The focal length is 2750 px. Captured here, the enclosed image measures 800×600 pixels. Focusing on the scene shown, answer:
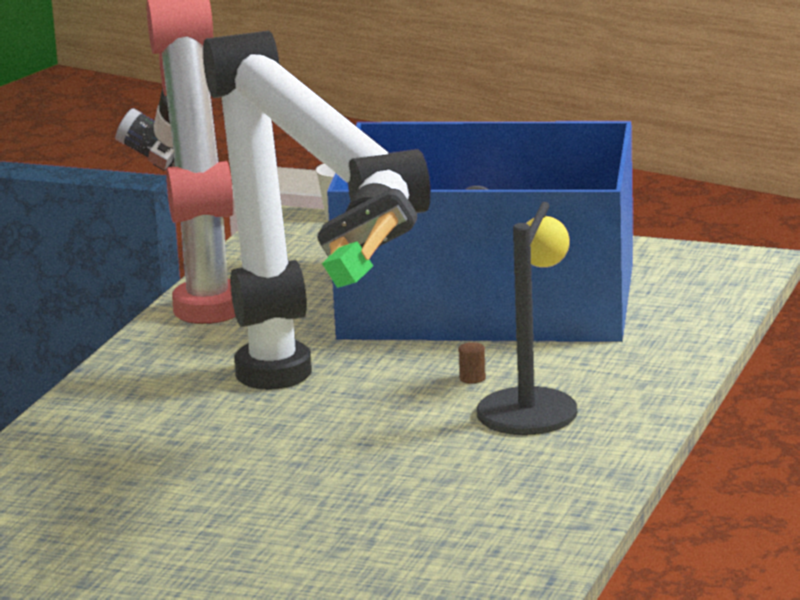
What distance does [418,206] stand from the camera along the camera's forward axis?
3436 mm

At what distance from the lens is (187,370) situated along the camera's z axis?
3.760 metres

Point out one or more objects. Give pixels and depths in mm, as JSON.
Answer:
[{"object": "ball", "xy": [549, 243], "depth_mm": 3587}]

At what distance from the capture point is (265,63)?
359.2 centimetres

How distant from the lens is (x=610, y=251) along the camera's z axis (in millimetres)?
3736

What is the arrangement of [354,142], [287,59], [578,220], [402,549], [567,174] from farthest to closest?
[287,59]
[567,174]
[578,220]
[354,142]
[402,549]

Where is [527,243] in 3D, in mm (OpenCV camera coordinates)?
(161, -71, 3475)

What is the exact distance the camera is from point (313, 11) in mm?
7633

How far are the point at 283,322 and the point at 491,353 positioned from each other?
0.980 feet

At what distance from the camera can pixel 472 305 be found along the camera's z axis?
379.2 cm

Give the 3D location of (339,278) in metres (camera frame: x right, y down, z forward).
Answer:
(-0.071, -0.025, 3.216)

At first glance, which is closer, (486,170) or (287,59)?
(486,170)

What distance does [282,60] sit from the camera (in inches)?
305.44

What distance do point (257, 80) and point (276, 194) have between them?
0.165 meters

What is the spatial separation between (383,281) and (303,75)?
13.091ft

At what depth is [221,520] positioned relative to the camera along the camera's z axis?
3.326 m

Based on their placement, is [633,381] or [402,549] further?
[633,381]

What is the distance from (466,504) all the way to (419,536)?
9.9cm
